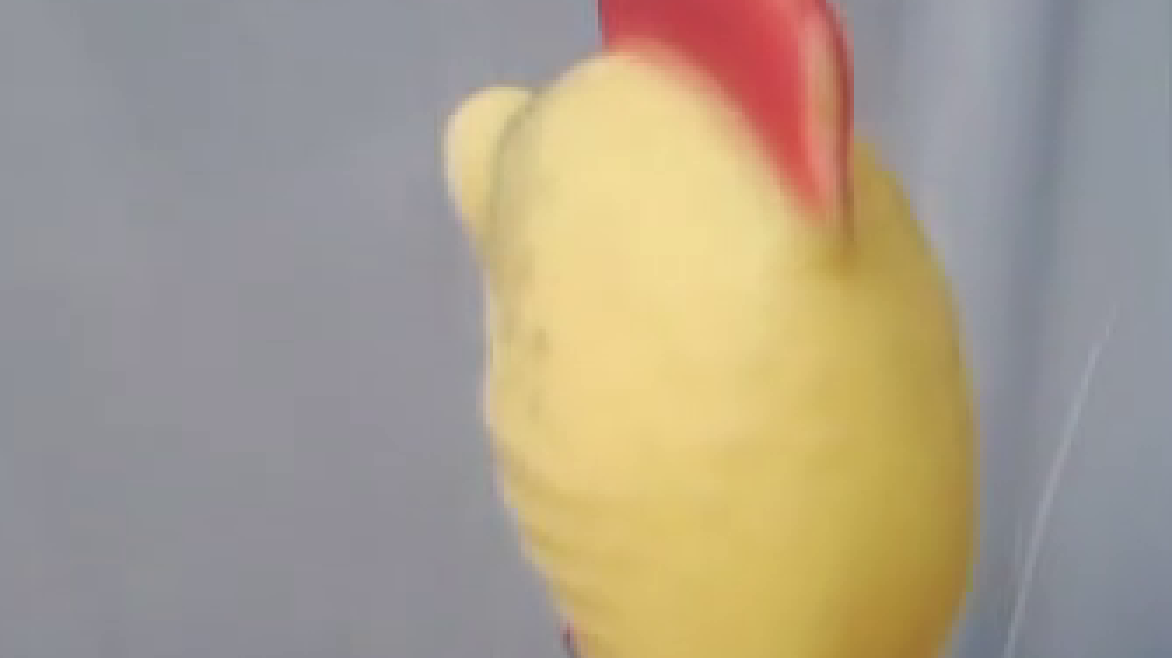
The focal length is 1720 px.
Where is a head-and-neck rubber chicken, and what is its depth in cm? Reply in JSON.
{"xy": [729, 414], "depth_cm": 9.7}
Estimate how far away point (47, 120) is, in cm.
42.0
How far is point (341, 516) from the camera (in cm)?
50.2
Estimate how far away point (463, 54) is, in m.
0.52
